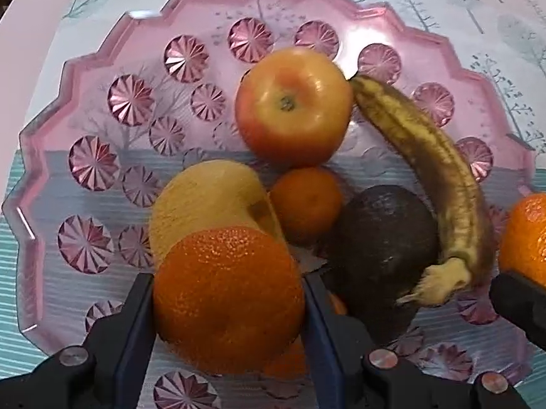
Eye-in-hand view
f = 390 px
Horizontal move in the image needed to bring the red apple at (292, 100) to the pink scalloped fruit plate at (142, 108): left.
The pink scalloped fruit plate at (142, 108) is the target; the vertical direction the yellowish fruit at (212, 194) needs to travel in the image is up.
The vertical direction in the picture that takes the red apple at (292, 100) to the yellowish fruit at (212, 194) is down.
